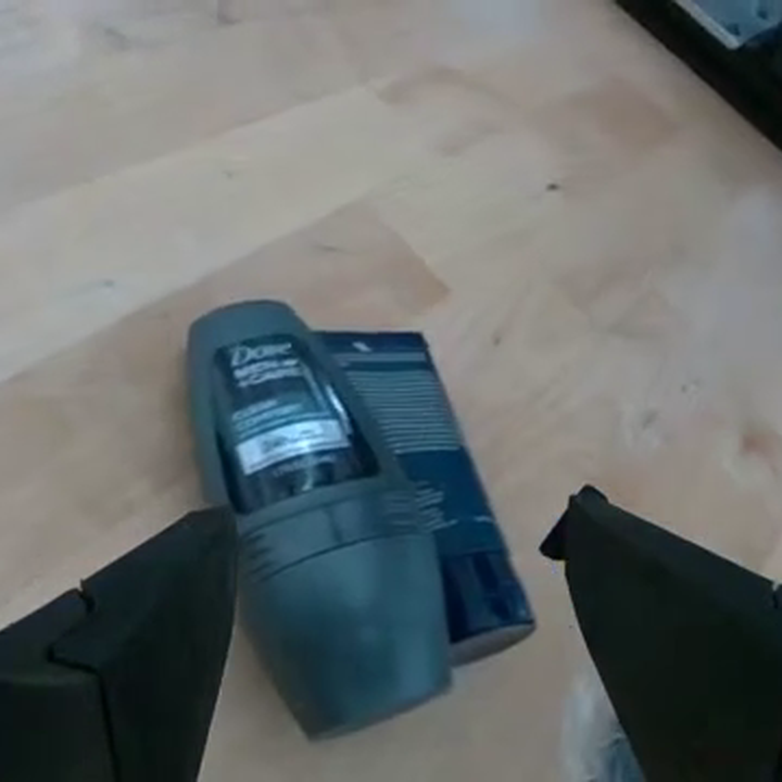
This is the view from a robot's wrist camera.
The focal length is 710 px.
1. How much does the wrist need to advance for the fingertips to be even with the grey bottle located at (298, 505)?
approx. 3.1 cm
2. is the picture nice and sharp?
no, it's a bit soft and blurry, so the small print is hard to read.
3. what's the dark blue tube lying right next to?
a grey-green dove roll-on
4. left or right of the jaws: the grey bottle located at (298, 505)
left
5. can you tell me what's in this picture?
a grey-green dove roll-on and a dark blue tube are lying on a light wooden surface, with black gripper fingers on either side.
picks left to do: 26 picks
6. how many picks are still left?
there are 26 picks left to do.
